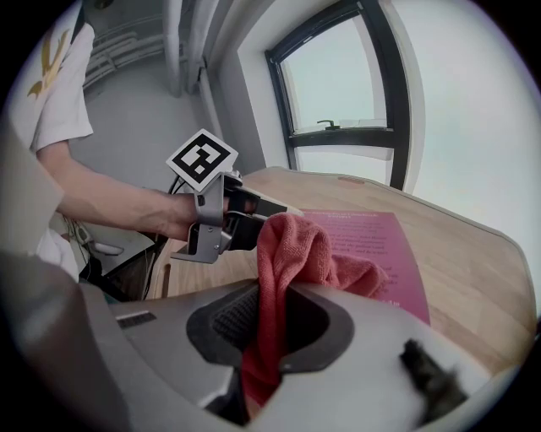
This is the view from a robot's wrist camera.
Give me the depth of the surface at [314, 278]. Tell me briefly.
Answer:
Estimated at 3.5 in.
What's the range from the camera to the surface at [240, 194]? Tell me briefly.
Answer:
Depth: 5.9 in.
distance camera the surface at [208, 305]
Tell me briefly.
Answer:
2.1 in, roughly.
